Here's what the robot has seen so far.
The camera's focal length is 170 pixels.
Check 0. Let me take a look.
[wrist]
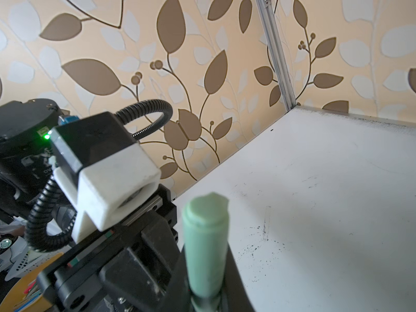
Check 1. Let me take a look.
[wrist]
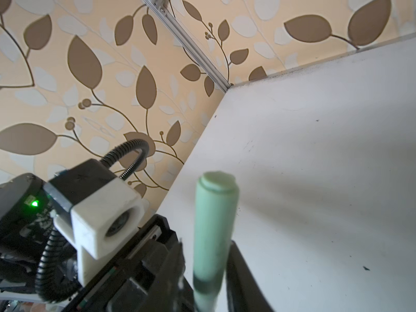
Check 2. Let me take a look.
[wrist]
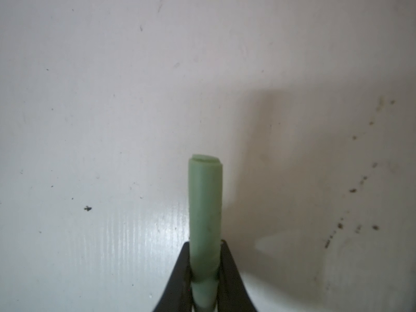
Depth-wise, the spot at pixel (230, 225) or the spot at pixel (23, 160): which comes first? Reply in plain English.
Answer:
The spot at pixel (230, 225) is closer.
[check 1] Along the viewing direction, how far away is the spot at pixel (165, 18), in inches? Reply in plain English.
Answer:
Maybe 27.0 inches.
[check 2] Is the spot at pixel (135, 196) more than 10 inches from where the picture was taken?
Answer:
No
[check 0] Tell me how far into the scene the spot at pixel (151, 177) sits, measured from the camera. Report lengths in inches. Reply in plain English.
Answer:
Approximately 3.5 inches.
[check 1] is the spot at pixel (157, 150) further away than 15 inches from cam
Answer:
Yes
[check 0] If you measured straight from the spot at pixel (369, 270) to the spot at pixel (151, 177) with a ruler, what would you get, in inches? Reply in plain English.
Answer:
Roughly 15.3 inches.
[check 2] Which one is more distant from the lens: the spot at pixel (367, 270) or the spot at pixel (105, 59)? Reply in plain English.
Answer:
The farther one is the spot at pixel (105, 59).
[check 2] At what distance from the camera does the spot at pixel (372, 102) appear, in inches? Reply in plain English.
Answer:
That's 3.0 inches.
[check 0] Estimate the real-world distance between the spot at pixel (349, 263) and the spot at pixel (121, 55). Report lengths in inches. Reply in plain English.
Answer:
Around 29.4 inches, point to point.
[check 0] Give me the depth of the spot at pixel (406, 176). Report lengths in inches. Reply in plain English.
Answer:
The spot at pixel (406, 176) sits about 14.4 inches away.
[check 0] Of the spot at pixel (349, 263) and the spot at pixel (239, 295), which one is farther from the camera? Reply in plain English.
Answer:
I'd go with the spot at pixel (349, 263).
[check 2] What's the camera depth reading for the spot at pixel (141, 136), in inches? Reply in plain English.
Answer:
Roughly 4.3 inches.
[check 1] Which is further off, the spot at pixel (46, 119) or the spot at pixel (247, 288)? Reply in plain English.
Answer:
The spot at pixel (46, 119) is further away.
